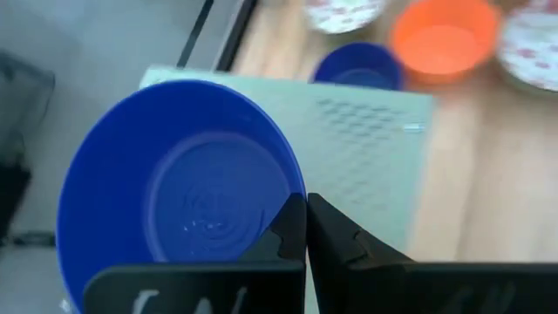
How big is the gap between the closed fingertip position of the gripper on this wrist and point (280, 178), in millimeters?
37

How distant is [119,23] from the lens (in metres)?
2.213

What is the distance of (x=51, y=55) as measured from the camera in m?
2.363

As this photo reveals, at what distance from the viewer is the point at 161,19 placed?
2.066 metres

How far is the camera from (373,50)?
386 millimetres

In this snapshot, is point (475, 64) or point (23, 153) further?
point (23, 153)

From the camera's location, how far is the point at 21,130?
220.5 cm

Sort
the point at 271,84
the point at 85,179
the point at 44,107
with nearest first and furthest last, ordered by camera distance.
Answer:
the point at 85,179 → the point at 271,84 → the point at 44,107

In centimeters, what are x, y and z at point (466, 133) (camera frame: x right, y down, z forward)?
(23.3, -3.4, 35.3)

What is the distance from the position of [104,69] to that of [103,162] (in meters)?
2.423

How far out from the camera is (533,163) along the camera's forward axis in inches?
12.64

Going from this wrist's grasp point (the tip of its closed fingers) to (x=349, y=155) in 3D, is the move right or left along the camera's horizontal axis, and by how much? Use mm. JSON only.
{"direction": "right", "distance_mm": 47}

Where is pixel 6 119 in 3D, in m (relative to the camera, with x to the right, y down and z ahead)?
(-2.165, -0.315, 2.204)

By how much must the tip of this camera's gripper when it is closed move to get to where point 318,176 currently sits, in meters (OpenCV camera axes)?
(0.021, -0.005, 0.130)

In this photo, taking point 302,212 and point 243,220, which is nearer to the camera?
point 302,212

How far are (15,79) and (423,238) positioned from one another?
3.232m

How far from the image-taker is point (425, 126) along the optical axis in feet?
0.730

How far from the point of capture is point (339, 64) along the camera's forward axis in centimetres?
41.4

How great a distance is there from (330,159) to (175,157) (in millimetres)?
131

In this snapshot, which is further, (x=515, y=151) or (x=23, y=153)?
(x=23, y=153)

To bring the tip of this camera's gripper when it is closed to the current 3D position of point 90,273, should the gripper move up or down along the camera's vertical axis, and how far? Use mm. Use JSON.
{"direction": "down", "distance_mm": 32}

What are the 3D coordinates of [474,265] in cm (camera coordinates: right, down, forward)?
(2.4, 1.3, 3.5)

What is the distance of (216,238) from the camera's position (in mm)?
147

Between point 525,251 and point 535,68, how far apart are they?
0.224 m

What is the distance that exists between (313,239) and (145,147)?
0.108 m

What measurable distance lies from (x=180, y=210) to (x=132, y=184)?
0.028m

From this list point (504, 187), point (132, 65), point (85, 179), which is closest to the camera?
point (85, 179)
